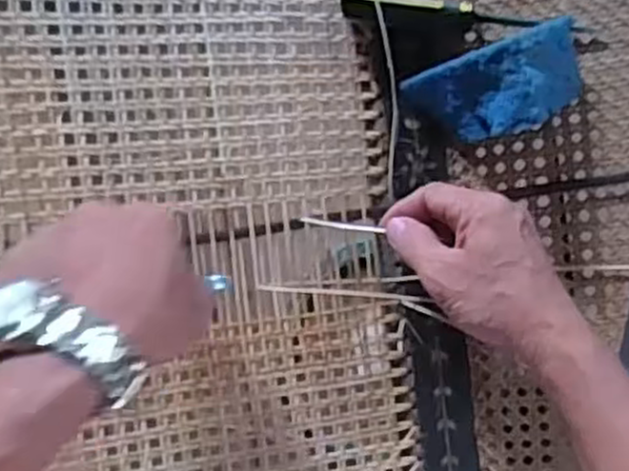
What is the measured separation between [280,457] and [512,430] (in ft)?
0.517

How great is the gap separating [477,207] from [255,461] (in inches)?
8.76

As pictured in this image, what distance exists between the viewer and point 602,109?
0.491m

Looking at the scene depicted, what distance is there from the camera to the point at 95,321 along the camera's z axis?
358 millimetres

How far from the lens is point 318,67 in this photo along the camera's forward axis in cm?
53.4

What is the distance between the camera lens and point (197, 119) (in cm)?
52.0

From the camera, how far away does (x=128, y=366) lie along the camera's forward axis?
35.9 centimetres

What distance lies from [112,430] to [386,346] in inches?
7.09

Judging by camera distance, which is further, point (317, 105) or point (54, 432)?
point (317, 105)

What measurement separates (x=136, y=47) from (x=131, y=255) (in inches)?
6.75

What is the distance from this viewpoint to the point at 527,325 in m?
0.406

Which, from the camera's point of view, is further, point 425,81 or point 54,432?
point 425,81

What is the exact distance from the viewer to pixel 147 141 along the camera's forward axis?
0.513 meters

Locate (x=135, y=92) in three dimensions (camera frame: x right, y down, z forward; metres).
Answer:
(-0.105, -0.085, 0.514)

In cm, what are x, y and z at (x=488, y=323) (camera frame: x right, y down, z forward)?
(9.7, 5.0, 41.9)

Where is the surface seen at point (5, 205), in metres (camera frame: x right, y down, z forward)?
(-0.174, -0.014, 0.492)

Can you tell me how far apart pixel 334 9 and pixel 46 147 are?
200mm

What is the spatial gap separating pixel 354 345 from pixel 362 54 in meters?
0.197

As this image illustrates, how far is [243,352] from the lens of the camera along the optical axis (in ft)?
1.675

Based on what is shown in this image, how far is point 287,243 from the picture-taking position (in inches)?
20.56

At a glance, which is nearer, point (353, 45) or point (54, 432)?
point (54, 432)
